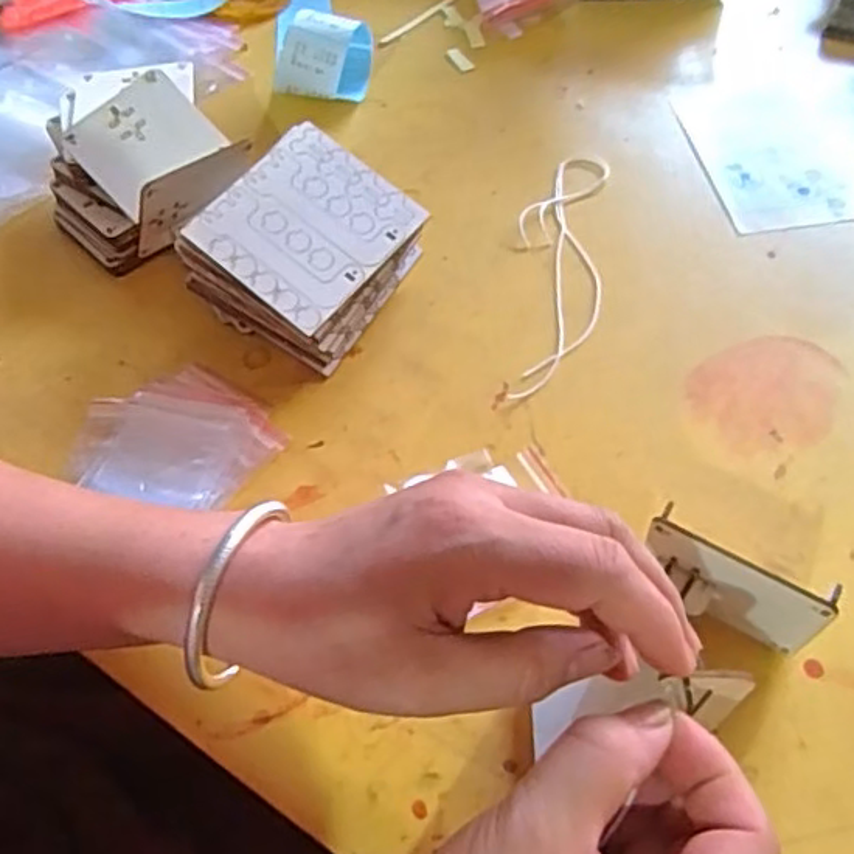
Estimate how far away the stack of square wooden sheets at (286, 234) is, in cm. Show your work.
Opposite edges: (360, 160), (233, 326)
Physical size ≈ 11.7 cm
Size in the image = √((360 - 233)² + (326 - 160)²) = 209 px
Focal length ≈ 870 px
Depth = focal length · physical size / size in the image = 870 · 11.7 / 209 = 48.7 cm
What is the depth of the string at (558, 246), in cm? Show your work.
Opposite edges: (565, 159), (538, 392)
Physical size ≈ 13.8 cm
Size in the image = √((565 - 538)² + (392 - 159)²) = 235 px
Depth = focal length · physical size / size in the image = 870 · 13.8 / 235 = 51.1 cm
